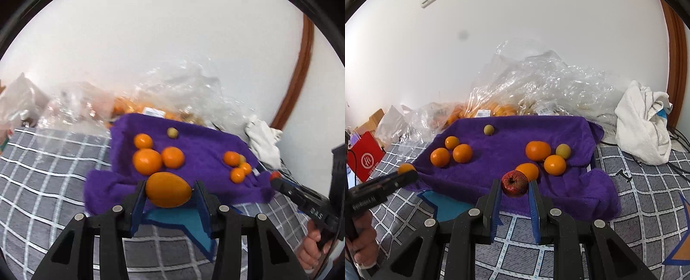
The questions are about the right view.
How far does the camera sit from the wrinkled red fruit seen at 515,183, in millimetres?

The camera is 112 mm from the wrinkled red fruit seen at 515,183.

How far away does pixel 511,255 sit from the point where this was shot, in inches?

About 4.9 in from the camera.

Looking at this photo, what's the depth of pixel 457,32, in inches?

It's 13.7 in away.

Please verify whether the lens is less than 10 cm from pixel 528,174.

no

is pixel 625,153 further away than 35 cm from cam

no

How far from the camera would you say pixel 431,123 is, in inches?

The camera is 15.2 in from pixel 431,123.

